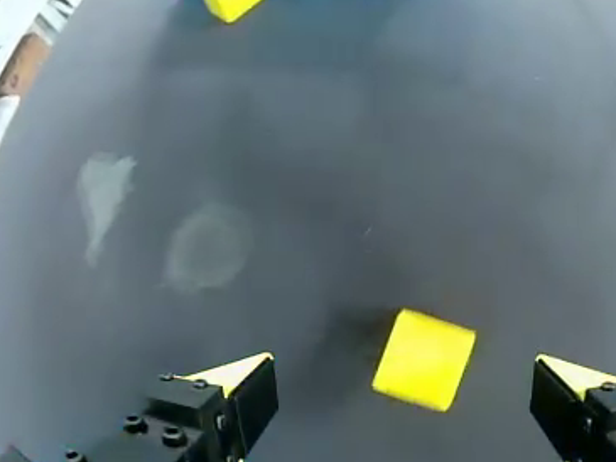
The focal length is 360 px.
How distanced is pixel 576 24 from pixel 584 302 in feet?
0.634

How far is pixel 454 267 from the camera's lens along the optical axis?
15.0 cm

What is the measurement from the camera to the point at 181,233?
0.189 m

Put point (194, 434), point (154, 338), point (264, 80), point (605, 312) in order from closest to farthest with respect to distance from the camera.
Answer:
point (194, 434), point (605, 312), point (154, 338), point (264, 80)

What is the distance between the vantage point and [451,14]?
184 millimetres

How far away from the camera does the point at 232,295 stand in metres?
0.174

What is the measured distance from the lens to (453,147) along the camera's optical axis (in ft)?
0.536

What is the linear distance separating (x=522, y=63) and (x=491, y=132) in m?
0.058

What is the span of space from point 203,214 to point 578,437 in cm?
18.9

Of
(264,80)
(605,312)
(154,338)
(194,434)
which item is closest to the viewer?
(194,434)

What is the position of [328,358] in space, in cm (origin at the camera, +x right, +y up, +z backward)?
(0.7, -5.8, -15.6)

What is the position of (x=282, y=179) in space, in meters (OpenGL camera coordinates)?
(-0.013, 0.026, -0.181)

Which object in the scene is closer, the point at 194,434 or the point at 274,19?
the point at 194,434

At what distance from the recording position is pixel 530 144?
0.154 metres

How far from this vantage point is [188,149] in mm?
202

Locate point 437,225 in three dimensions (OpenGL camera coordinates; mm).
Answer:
(60, 3, -157)

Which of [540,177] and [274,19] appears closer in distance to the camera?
[540,177]

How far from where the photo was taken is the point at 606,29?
0.512 ft

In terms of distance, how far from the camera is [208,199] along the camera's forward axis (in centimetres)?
19.0

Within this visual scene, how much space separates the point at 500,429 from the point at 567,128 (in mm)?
163

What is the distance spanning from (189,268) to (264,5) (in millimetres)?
186

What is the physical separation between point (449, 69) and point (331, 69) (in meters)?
0.068
